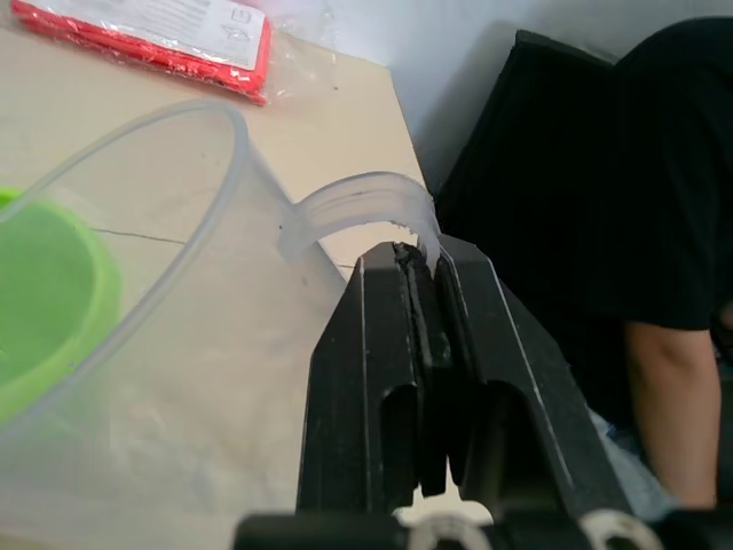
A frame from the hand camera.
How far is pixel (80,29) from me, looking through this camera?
409 mm.
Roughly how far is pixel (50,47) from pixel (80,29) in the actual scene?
34 mm.
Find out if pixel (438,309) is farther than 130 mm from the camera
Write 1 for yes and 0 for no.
0
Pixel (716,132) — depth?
469 mm.
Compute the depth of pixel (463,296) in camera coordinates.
65 mm.
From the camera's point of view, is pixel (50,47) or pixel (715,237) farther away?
Pixel (715,237).
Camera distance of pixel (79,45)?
427 mm.
